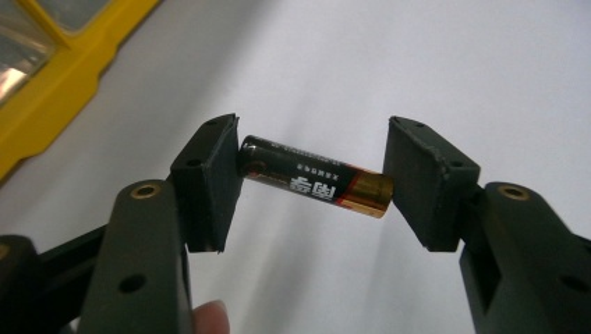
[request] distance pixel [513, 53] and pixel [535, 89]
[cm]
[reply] 3.2 cm.
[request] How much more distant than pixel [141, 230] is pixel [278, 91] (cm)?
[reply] 13.1 cm.
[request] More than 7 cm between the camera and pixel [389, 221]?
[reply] Yes.
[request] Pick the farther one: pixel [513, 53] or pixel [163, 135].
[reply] Pixel [513, 53].
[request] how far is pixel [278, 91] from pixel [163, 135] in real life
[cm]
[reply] 7.5 cm.
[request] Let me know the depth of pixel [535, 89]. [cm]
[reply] 19.4 cm.
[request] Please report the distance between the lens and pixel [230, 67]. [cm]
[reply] 20.3 cm.
